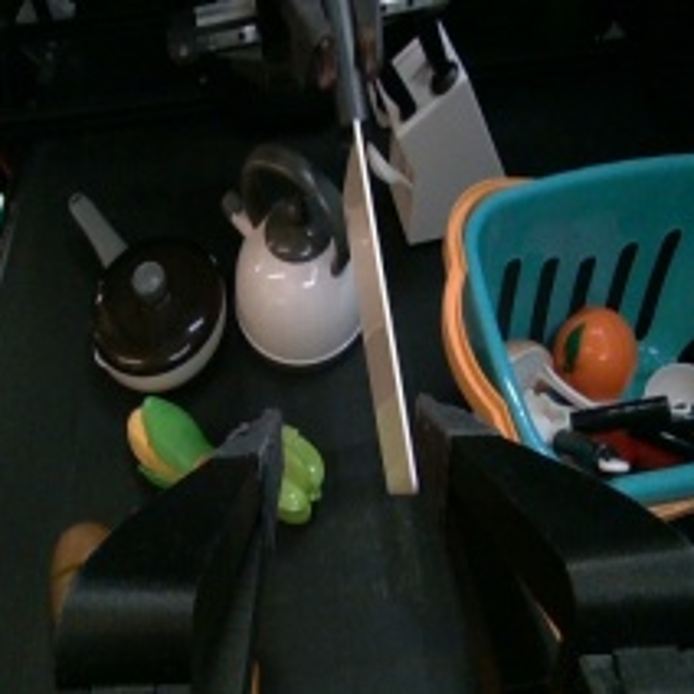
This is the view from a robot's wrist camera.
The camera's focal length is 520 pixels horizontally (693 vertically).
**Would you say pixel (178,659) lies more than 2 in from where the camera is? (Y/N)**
Y

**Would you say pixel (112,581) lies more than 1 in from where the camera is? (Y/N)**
Y

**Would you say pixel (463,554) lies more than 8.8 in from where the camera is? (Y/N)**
N

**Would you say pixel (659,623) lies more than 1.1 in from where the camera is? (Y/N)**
Y

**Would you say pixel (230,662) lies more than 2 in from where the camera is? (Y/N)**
Y

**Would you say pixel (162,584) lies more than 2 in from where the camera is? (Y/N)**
Y

